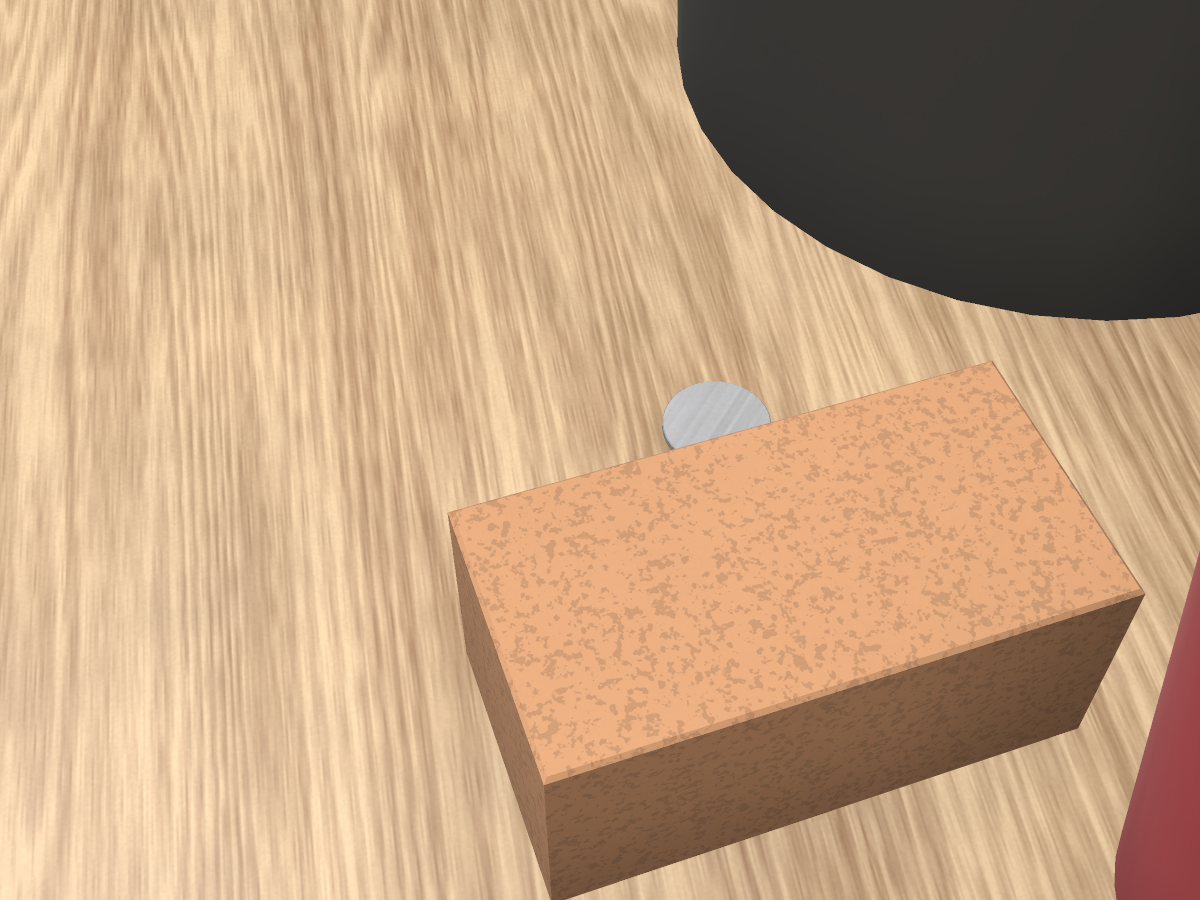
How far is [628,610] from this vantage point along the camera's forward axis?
0.258 meters

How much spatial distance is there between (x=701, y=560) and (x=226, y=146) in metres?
0.199

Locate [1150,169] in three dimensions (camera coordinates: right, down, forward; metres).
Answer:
(0.113, -0.057, 0.324)

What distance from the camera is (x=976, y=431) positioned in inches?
11.05

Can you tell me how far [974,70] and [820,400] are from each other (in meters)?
0.077

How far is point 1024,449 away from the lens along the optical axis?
278mm

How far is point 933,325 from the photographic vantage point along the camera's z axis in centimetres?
36.1

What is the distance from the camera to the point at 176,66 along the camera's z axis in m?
0.418

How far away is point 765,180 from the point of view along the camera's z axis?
381 mm

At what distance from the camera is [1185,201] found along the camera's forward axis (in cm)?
33.2

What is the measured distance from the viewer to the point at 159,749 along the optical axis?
0.974 ft

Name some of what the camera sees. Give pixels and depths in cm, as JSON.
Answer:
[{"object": "box", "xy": [783, 622], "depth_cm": 25.7}]

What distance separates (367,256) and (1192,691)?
0.224 meters

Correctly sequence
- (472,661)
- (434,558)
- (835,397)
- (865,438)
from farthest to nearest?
(835,397)
(434,558)
(472,661)
(865,438)

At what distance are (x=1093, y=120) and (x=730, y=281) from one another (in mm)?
91

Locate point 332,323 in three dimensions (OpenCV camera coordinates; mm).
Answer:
(-61, -29, 362)

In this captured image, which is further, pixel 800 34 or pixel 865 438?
pixel 800 34

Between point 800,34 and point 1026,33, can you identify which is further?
point 800,34
